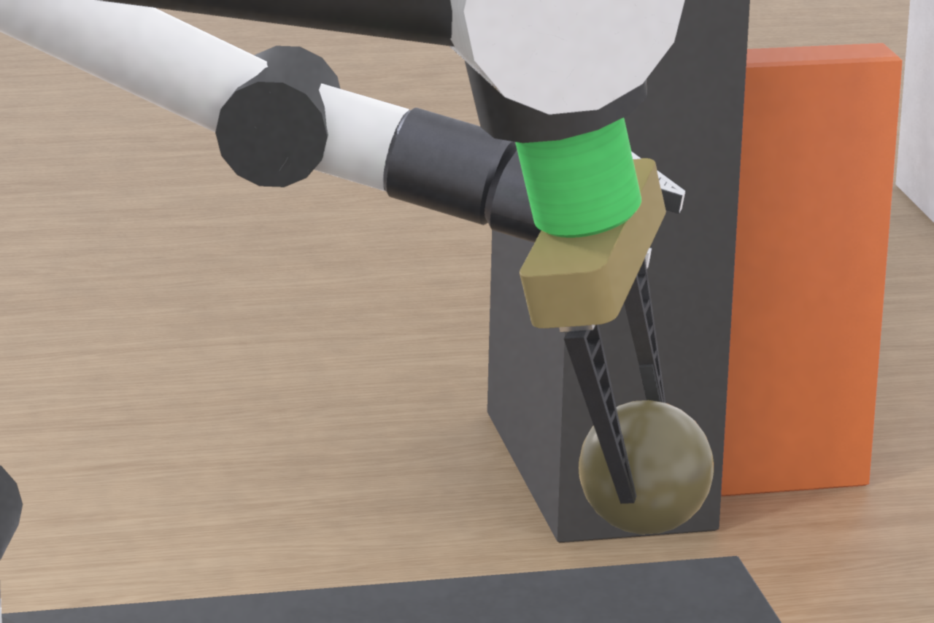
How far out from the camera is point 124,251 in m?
4.50

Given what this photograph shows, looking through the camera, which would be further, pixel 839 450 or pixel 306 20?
pixel 839 450

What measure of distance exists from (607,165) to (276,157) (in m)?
0.29

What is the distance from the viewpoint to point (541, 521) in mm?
3695

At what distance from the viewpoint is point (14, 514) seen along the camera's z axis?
1.76 meters

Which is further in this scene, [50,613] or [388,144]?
[50,613]

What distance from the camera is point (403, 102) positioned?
516.3cm

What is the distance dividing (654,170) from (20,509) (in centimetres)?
47.7

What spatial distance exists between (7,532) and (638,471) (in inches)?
16.71

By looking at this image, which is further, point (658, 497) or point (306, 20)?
point (658, 497)

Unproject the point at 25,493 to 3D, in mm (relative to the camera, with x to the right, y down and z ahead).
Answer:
(-534, 220, 3734)

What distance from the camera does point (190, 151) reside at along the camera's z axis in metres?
4.91

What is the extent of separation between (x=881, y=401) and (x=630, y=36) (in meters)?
2.71

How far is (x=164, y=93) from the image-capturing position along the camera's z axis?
166.1 cm

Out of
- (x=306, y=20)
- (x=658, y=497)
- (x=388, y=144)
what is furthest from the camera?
(x=388, y=144)

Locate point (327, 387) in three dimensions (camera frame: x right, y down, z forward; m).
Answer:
(-0.183, 0.099, 4.053)

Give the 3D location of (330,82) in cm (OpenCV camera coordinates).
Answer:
(-7.5, -12.7, 170.4)

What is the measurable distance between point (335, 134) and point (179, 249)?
9.393 ft

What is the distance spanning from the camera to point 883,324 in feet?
14.10

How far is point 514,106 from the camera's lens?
141.3cm

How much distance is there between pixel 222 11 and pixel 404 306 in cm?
296.6

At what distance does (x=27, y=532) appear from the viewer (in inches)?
143.19

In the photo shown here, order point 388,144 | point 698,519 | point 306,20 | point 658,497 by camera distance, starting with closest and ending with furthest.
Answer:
point 306,20 < point 658,497 < point 388,144 < point 698,519
